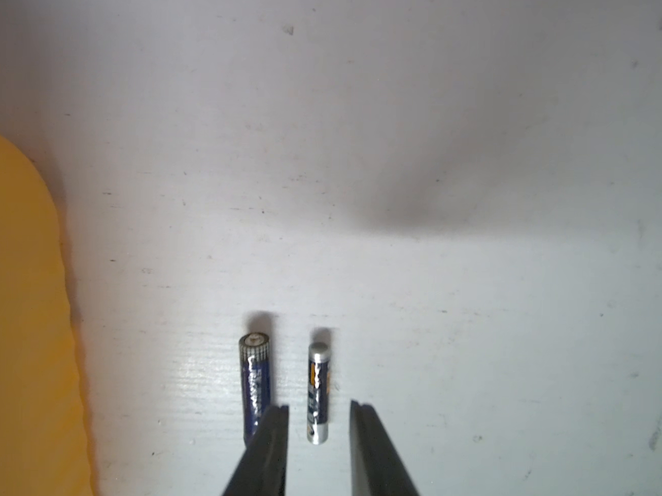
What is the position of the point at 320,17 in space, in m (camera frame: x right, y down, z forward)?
(-0.004, -0.081, 0.124)

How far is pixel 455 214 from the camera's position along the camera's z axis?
0.143 metres

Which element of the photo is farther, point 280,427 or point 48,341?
point 48,341

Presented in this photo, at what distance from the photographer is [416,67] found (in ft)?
0.425

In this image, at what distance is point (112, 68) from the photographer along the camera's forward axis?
0.124 metres

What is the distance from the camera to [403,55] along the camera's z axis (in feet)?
0.422

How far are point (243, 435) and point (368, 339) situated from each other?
0.244ft

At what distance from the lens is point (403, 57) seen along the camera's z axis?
0.422 ft

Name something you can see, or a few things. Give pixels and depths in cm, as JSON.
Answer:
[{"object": "matt white table", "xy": [460, 138], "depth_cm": 13.6}]

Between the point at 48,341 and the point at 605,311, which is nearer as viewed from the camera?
the point at 48,341

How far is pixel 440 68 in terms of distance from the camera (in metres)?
0.130

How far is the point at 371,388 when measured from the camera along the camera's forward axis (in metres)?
0.160

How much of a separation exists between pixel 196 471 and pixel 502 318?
0.520ft

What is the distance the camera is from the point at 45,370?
0.416ft

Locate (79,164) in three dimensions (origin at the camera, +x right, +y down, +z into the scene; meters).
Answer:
(-0.103, -0.032, 0.132)

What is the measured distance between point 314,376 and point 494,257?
9.0 cm

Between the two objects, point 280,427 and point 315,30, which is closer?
point 280,427

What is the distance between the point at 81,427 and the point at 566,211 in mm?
227
